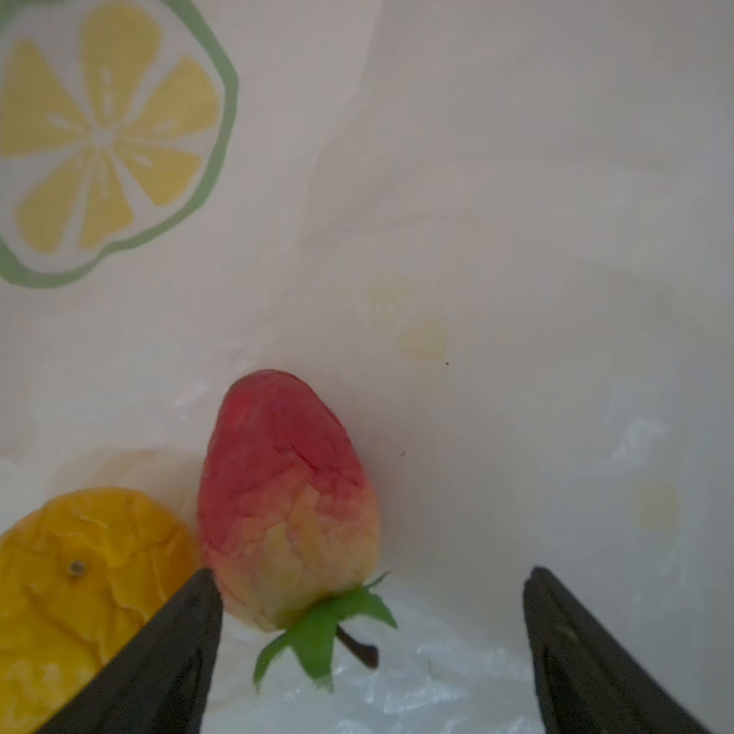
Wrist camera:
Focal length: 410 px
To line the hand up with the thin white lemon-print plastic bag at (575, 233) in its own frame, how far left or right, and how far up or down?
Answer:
It's 77 mm to the right and 57 mm up in the gripper's frame.
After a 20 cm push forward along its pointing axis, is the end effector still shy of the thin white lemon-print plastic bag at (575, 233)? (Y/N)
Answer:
N
